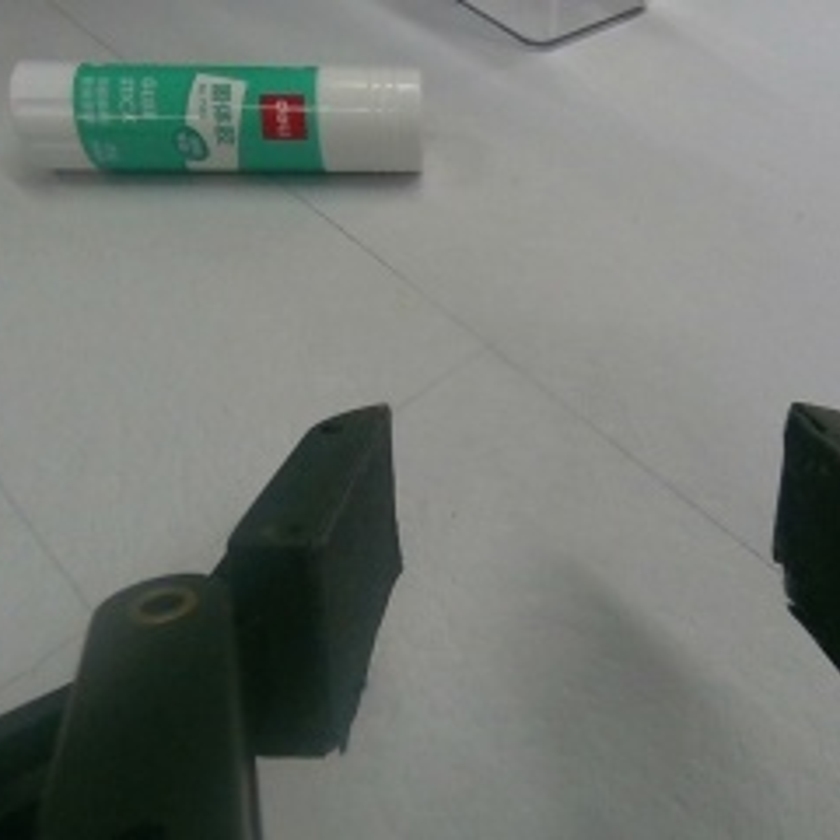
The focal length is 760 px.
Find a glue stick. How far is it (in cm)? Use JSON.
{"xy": [120, 117], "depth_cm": 18.0}
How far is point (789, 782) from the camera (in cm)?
12.2
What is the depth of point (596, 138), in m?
0.223
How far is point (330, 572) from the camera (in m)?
0.072
